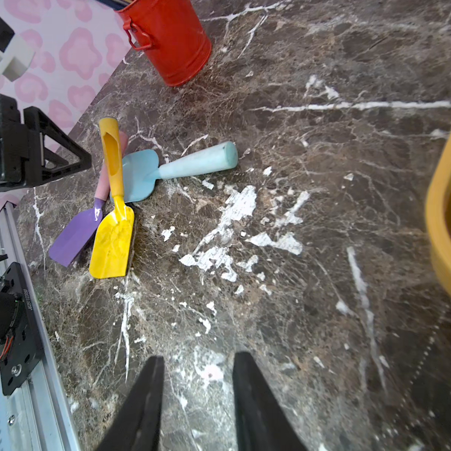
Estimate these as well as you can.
Question: The gripper should line up with the purple shovel at pixel 79,230; which way should it move sideways?
Answer: left

Question: Is the yellow shovel at pixel 112,245 past the 600 mm mark from the gripper's fingertips when measured in a straight line?
Answer: no

Question: Which way along the image's horizontal axis does the yellow shovel at pixel 112,245 need to go to meet the pale blue shovel at pixel 214,158? Reply with left or right.
Answer: right

Question: Toward the pale blue shovel at pixel 214,158 in the image: is the purple shovel at pixel 79,230 moved up or down?
Answer: up

